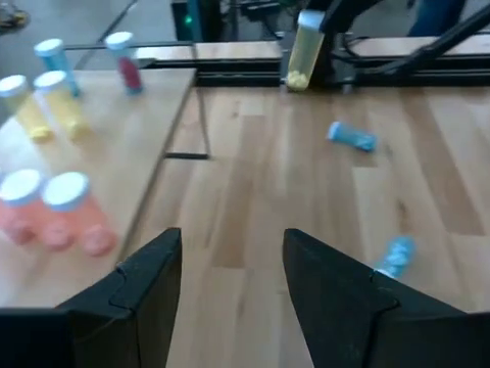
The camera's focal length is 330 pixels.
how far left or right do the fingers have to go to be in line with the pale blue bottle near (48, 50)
Maybe 0.178 meters left.
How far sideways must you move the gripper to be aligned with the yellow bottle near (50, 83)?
Estimate: 0.150 meters left.
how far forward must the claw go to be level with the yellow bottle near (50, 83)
I'd say 0.207 meters.
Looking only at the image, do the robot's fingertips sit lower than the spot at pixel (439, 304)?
No.
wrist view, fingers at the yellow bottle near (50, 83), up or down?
Up from the camera's view.
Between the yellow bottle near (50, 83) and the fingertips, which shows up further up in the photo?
The yellow bottle near (50, 83) is further up in the photo.
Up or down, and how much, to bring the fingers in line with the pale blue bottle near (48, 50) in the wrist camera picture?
Move 0.072 meters up.
